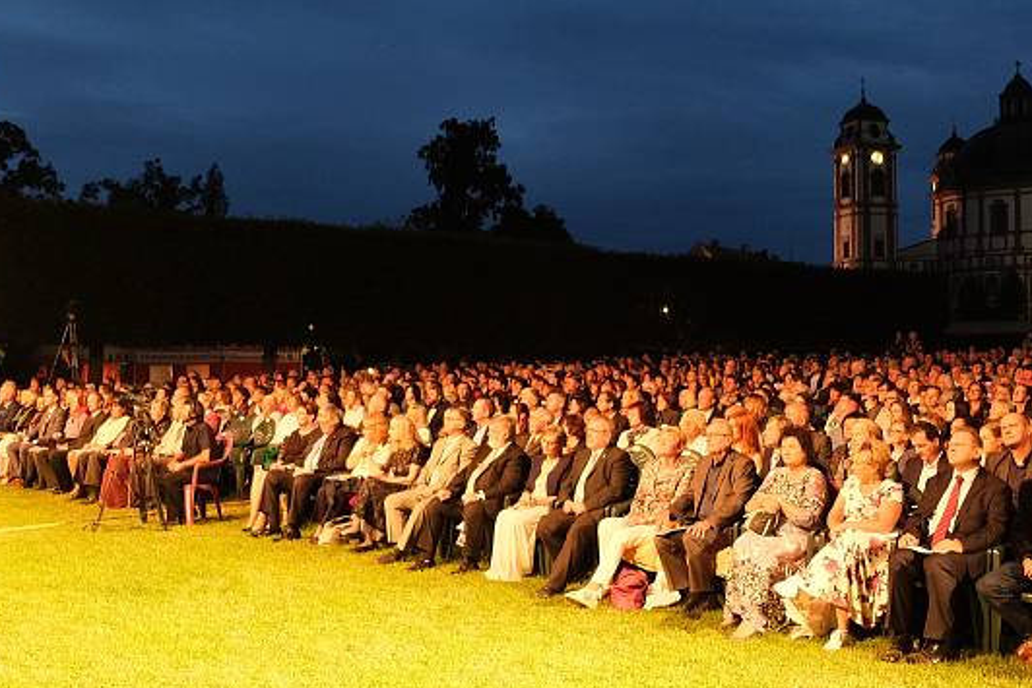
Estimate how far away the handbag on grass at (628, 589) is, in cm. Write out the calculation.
Edges: (635, 565), (622, 609)
Actual span ~ 30.8 cm
Span in pixels = sqrt((635 - 622)**2 + (609 - 565)**2) = 46 px
Focal length ~ 1270 px
Depth = focal length * actual span / span in pixels = 1270 * 30.8 / 46 = 850.3 cm
